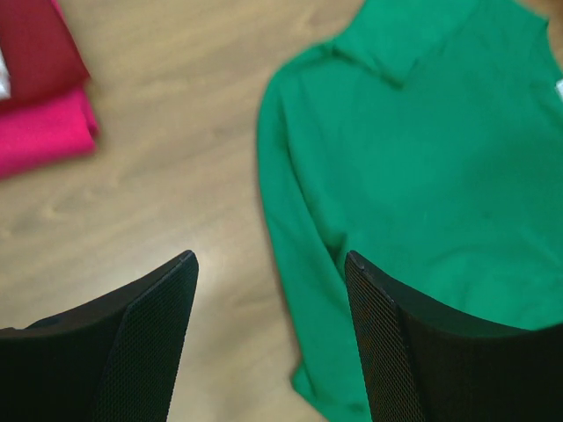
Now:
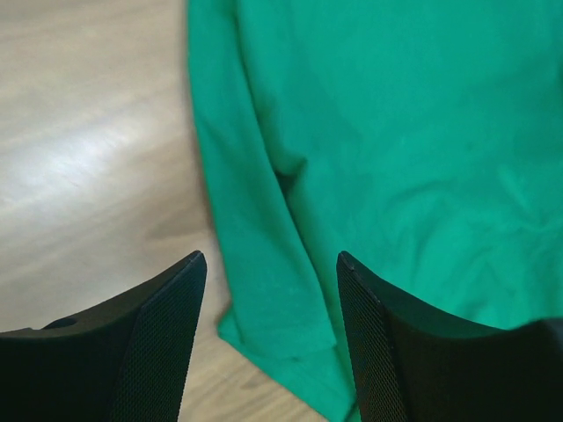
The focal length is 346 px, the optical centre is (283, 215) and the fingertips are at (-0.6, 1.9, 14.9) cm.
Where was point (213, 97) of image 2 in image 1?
[277, 199]
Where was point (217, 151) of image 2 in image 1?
[282, 236]
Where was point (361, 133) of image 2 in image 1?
[388, 213]
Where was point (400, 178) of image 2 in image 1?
[430, 246]
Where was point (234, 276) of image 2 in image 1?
[302, 333]
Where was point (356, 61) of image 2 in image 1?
[376, 163]
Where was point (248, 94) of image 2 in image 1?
[301, 195]
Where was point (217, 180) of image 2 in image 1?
[284, 256]
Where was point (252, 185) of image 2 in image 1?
[309, 257]
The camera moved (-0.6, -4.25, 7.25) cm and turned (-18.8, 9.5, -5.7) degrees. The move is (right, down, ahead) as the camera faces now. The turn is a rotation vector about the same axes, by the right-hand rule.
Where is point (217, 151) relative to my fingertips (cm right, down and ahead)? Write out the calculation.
Match in image 1: (282, 236)
Lens distortion: small
With the camera's turn undone = (282, 236) rotated by (18.8, -9.5, 5.7) degrees = (226, 116)
Disparity in y = 116 - 151 = -35 px
Pixels from centre = 116 - 215 = -99 px
Depth = (focal length * move down - pixels from centre * move ahead) / disparity = (346 * (-4.25) - (-99) * 7.25) / (-35) = (-1470.5 - (-717.75)) / (-35) = -752.75 / (-35) = 21.5 cm
Right of the camera = (x - centre x) * depth / focal length = (217 - 283) * 21.5 / 346 = -4.1 cm
Down from the camera = (y - centre y) * depth / focal length = (151 - 215) * 21.5 / 346 = -4.0 cm
Offset = (right, down, depth) - fingertips = (-4.1, -4.0, 21.5) - (-0.6, 1.9, 14.9) = (-3.5, -5.9, 6.6) cm
Between the fingers? no
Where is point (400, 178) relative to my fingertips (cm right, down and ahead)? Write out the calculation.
Match in image 1: (430, 246)
Lens distortion: small
With the camera's turn undone = (430, 246) rotated by (18.8, -9.5, 5.7) degrees = (370, 144)
Disparity in y = 144 - 178 = -34 px
Pixels from centre = 144 - 215 = -71 px
Depth = (focal length * move down - pixels from centre * move ahead) / disparity = (346 * (-4.25) - (-71) * 7.25) / (-34) = (-1470.5 - (-514.75)) / (-34) = -955.75 / (-34) = 28.1 cm
Right of the camera = (x - centre x) * depth / focal length = (400 - 283) * 28.1 / 346 = 9.5 cm
Down from the camera = (y - centre y) * depth / focal length = (178 - 215) * 28.1 / 346 = -3.0 cm
Offset = (right, down, depth) - fingertips = (9.5, -3.0, 28.1) - (-0.6, 1.9, 14.9) = (10.1, -4.9, 13.2) cm
Between the fingers? no
